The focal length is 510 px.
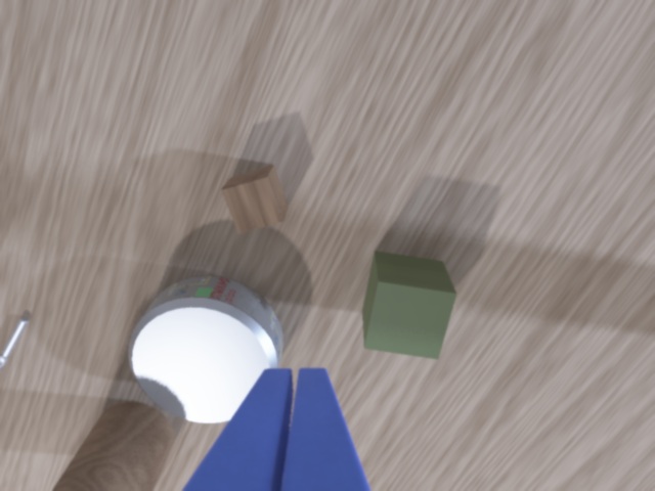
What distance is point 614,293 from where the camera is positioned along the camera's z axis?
0.29 meters

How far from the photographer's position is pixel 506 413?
331 mm

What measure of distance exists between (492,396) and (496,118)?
0.18m

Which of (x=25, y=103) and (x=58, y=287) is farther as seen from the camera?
(x=58, y=287)

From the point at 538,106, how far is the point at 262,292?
0.598 feet

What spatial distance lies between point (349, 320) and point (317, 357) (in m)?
0.03

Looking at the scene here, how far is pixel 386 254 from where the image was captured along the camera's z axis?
0.945 feet

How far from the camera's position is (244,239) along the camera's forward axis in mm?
290

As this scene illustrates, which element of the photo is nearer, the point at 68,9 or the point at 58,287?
the point at 68,9

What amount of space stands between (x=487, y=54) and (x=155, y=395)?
0.26 meters

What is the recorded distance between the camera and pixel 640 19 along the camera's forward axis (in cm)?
24.0

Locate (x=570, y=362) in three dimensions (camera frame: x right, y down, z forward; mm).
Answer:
(151, 73, 314)

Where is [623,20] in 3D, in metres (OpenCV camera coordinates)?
(0.141, -0.107, 0.241)

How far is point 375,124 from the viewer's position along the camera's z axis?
0.26 m

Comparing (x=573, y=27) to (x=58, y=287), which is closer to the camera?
(x=573, y=27)

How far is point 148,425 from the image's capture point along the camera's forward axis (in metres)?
0.32

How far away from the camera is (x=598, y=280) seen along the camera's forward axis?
11.51 inches
